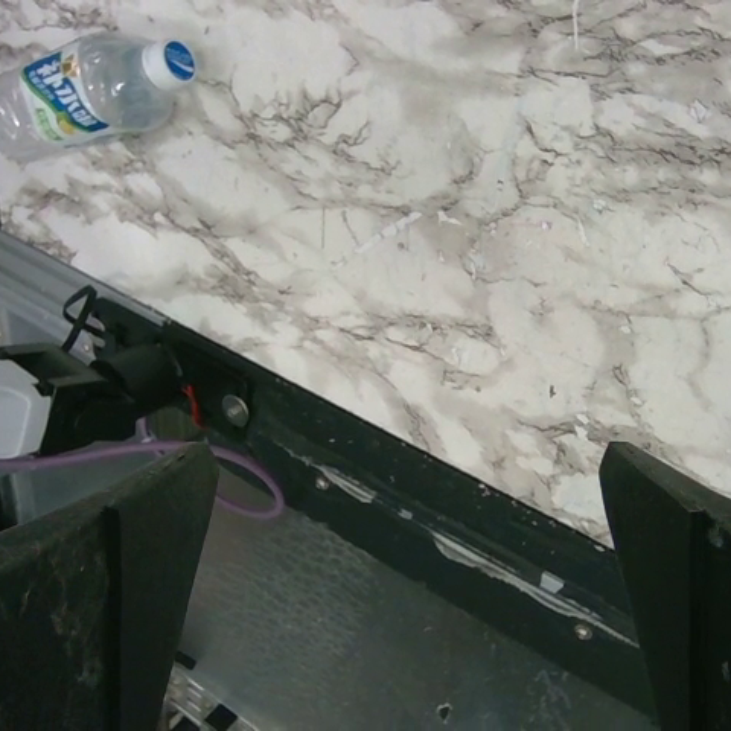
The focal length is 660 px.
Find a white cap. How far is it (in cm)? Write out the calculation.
Pixel: (166, 57)
Opposite edges: (145, 71), (194, 59)
Size in the image = √((194 - 145)² + (71 - 59)²) = 50 px
True size ≈ 3.3 cm
Depth = focal length × true size / size in the image = 660 × 3.3 / 50 = 43.6 cm
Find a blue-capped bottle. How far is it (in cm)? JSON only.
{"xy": [90, 95], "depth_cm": 44.5}
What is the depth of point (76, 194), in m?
0.591
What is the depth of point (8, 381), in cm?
46.4
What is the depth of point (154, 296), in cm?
59.0
